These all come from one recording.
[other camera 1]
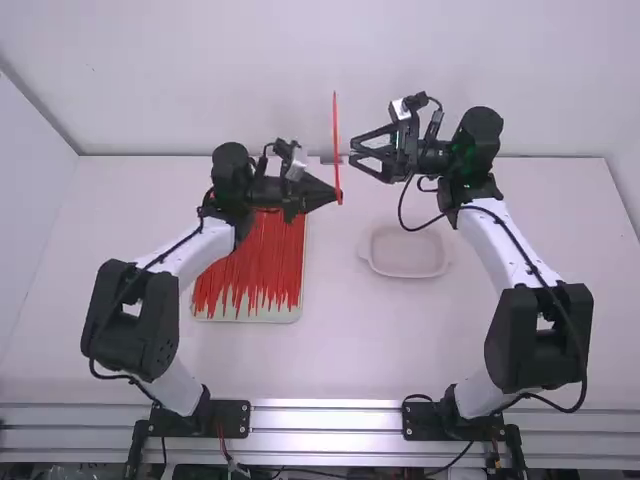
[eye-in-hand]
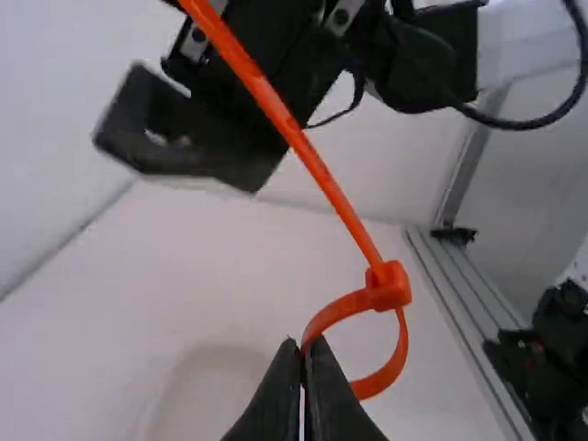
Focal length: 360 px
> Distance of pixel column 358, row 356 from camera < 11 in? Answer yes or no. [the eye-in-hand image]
no
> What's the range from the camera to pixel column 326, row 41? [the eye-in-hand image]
5.7 in
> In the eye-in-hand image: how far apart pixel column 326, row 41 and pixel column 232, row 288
19.6 in
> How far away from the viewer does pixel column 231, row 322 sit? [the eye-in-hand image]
20.6 in
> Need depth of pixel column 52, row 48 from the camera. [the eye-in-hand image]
20.8 in
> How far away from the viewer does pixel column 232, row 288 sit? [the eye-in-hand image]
23.3 in
